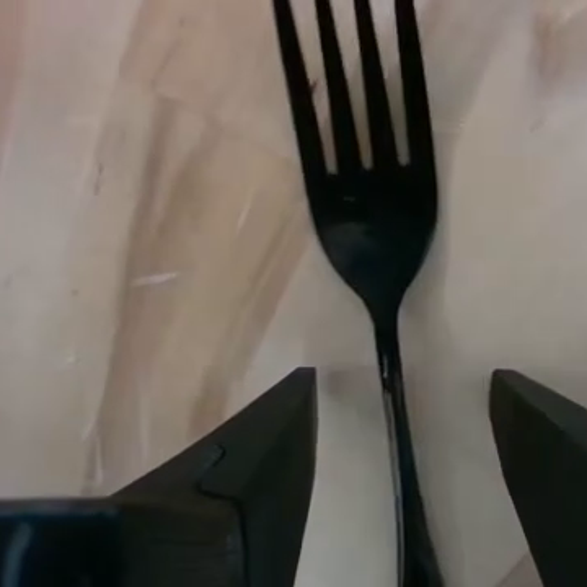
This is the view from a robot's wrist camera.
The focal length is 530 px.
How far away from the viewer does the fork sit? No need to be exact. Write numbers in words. Ten centimetres.
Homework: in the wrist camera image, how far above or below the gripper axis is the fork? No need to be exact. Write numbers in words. Up by four centimetres.
